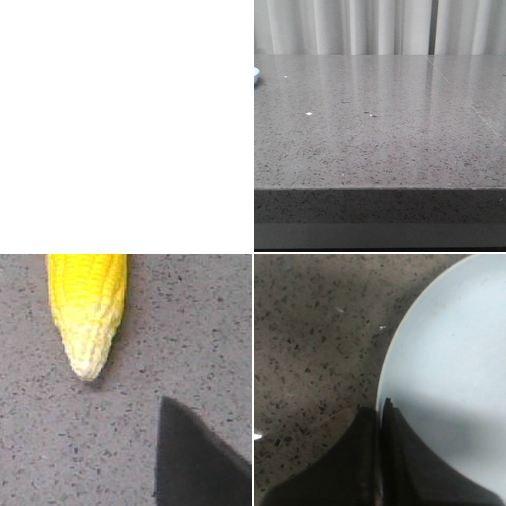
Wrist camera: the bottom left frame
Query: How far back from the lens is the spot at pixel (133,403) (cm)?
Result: The camera is 32.2 centimetres from the spot at pixel (133,403).
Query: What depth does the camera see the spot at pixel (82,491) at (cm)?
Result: I'd estimate 29.2 centimetres.
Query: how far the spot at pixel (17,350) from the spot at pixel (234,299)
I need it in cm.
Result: It comes to 13.3 centimetres.
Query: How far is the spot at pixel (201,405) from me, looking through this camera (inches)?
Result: It's about 12.8 inches away.
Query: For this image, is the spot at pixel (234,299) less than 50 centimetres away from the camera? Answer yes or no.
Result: yes
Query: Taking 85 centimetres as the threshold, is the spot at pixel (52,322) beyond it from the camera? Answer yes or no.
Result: no
